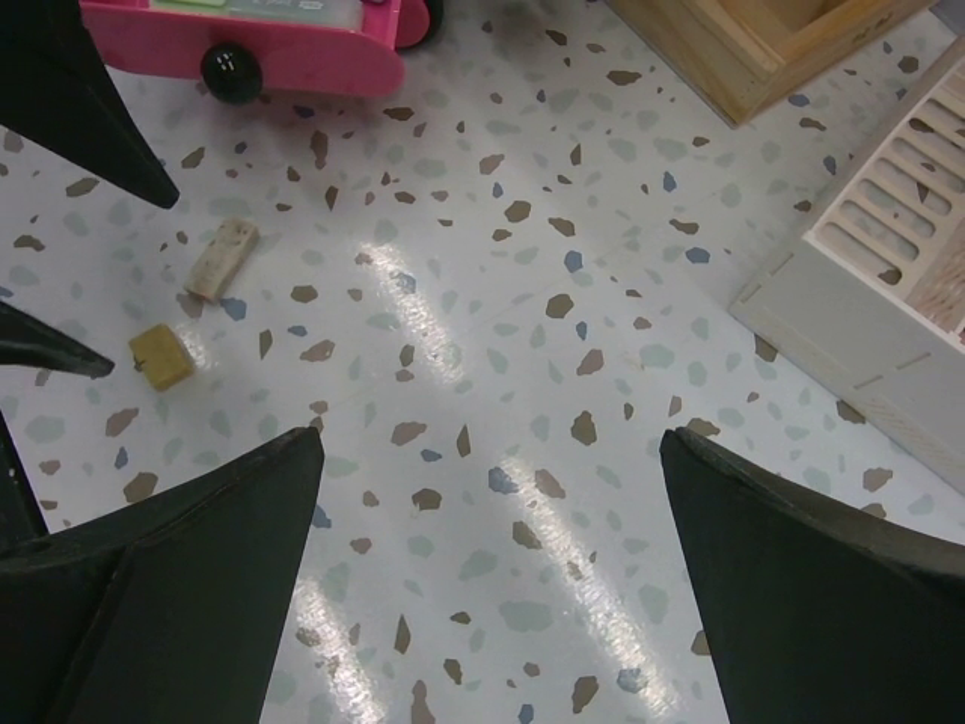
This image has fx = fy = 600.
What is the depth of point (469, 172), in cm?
39.4
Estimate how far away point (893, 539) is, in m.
0.08
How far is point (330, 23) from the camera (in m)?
0.33
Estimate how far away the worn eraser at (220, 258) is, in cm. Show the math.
Real span: about 5.3 cm
Edges: (198, 294), (245, 222)
Apparent span = sqrt((245 - 198)^2 + (294 - 222)^2) = 86 px
Distance from the camera = focal length * real span / apparent span = 600 * 5.3 / 86 = 37.0 cm
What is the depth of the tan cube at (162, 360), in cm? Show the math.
Real span: about 3.5 cm
Edges: (145, 332), (176, 383)
Apparent span = sqrt((176 - 145)^2 + (383 - 332)^2) = 60 px
Distance from the camera = focal length * real span / apparent span = 600 * 3.5 / 60 = 35.0 cm
